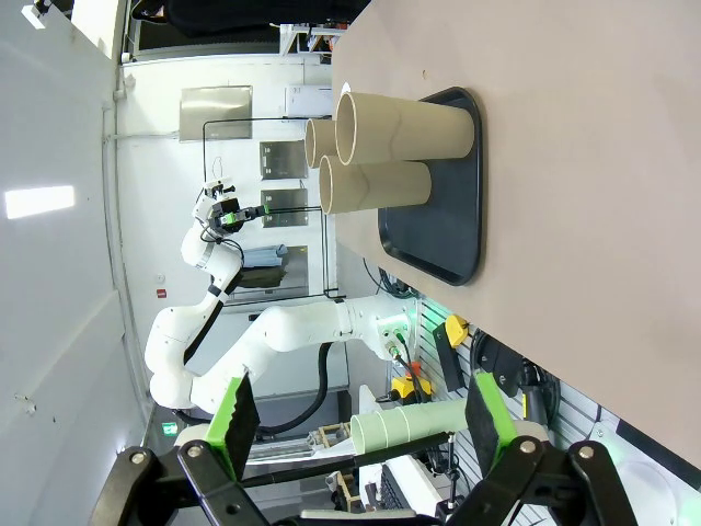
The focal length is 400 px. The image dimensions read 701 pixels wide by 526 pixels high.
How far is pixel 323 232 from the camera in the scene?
4.35 meters

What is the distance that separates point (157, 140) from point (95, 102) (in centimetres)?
85.9

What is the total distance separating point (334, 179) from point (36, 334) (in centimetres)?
293.6

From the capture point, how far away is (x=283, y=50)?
137.79 inches

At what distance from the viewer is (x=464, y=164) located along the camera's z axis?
0.49m

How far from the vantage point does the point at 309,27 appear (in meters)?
2.66

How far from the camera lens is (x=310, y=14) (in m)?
2.19

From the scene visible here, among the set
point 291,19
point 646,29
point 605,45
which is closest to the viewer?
point 646,29

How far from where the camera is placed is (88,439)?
2756 millimetres

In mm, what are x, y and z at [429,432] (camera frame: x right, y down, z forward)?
(152, 313, 726)

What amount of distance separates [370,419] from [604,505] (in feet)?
2.28

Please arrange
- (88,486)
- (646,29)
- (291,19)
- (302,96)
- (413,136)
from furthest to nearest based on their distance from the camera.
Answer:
(302,96)
(88,486)
(291,19)
(413,136)
(646,29)

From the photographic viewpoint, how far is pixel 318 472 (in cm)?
64.2

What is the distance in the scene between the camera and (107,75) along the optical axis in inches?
136.88

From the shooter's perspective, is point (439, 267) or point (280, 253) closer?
point (439, 267)

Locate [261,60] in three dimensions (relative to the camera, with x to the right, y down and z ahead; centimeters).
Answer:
(-102.5, -237.6, 397.4)

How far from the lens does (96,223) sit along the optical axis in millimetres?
3485

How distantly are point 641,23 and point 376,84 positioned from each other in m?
0.60

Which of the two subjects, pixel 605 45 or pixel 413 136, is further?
pixel 413 136

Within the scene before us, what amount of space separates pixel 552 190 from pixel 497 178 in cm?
9.1

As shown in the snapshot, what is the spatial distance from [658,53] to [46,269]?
348.8cm

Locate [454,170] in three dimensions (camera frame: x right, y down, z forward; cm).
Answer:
(13.7, -13.7, 51.5)

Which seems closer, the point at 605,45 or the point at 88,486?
the point at 605,45
